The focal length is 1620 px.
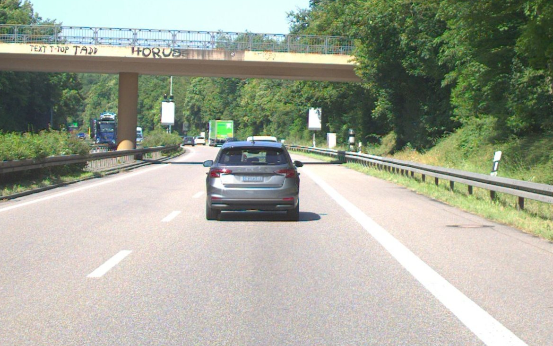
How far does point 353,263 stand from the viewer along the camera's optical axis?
779 inches

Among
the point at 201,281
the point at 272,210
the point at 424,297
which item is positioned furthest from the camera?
the point at 272,210

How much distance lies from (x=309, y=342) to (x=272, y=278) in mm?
5491

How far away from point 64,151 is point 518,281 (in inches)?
1335

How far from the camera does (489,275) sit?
18.2 meters

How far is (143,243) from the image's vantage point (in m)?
23.2

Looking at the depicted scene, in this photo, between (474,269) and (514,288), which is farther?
(474,269)

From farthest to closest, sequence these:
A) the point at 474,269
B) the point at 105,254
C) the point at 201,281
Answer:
the point at 105,254 > the point at 474,269 > the point at 201,281

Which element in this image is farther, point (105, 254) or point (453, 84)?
point (453, 84)

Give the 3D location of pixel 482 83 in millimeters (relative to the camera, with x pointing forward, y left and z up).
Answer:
(68106, -8690, 3728)

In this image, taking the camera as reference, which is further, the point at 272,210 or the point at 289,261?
the point at 272,210

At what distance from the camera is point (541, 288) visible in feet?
55.5

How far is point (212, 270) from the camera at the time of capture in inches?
741

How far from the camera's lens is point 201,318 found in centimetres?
1385

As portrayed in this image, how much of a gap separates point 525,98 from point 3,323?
150 ft

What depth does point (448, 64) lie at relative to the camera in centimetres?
7687

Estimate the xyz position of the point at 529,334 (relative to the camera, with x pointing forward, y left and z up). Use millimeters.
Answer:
(12758, -1993, -1261)

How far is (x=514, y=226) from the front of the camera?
28308mm

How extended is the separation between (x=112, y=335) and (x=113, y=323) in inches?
30.8

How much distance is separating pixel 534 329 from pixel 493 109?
5662cm

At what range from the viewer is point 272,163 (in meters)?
28.0

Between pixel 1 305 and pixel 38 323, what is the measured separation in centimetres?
133

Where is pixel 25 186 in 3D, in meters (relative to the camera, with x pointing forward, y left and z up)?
(42.43, 6.56, -0.36)
